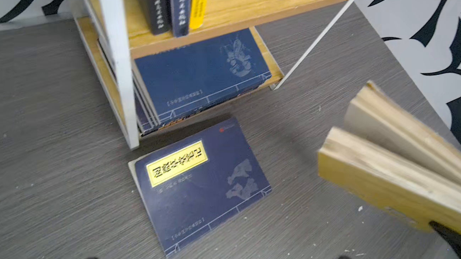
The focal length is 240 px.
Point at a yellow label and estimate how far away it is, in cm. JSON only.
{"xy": [177, 163], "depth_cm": 33.9}
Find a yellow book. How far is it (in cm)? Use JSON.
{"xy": [412, 183], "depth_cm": 18.3}
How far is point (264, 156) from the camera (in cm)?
41.0
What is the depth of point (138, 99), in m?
0.302
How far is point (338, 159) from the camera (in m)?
0.203
